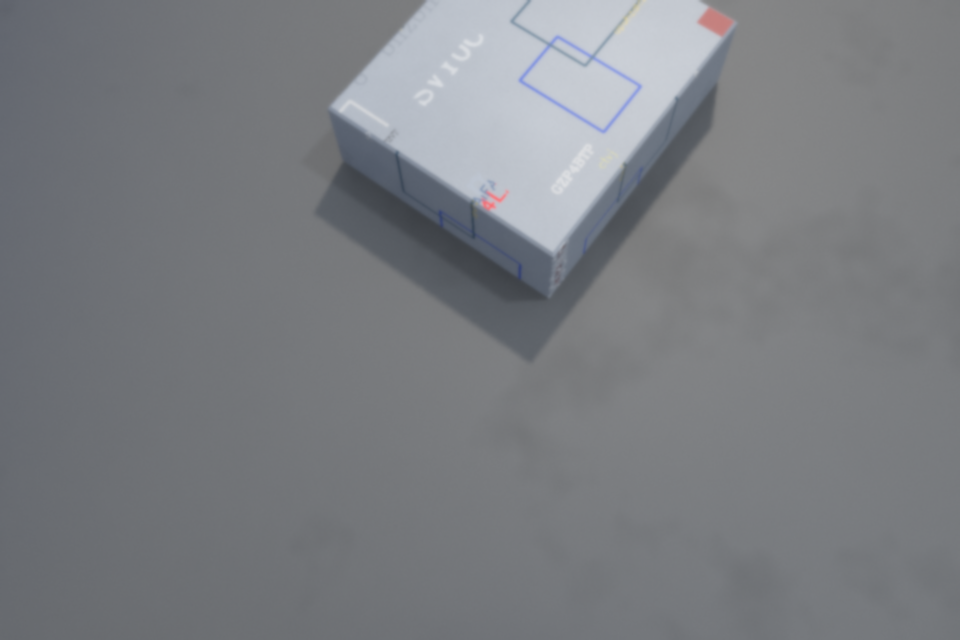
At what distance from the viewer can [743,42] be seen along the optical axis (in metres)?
0.31

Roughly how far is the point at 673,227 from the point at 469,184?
62 mm

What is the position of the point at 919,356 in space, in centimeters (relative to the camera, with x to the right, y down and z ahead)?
(11.5, 1.0, 26.9)

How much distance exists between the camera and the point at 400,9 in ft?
1.03

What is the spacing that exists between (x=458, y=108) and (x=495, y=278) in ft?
0.15

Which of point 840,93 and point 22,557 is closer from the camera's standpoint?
point 22,557

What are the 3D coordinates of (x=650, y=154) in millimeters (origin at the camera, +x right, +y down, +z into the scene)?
(46, -45, 279)

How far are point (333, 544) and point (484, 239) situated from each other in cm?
8.7

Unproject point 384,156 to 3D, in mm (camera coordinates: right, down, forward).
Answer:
(-25, -43, 270)

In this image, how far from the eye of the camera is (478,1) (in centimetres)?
27.9

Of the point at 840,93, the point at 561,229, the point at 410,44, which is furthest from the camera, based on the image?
the point at 840,93

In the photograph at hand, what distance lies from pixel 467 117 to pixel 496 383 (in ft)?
0.23

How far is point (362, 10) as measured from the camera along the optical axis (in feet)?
1.03

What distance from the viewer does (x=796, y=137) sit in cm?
29.4

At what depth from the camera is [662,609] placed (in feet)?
0.81

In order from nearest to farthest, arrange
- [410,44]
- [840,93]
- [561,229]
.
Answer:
[561,229], [410,44], [840,93]

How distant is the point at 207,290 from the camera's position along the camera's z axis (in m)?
0.28

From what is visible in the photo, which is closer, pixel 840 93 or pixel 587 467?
pixel 587 467

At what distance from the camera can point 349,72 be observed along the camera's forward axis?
12.01 inches

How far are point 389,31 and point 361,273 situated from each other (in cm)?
8.0

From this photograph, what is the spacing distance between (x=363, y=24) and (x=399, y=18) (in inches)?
0.44

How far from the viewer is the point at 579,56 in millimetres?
272
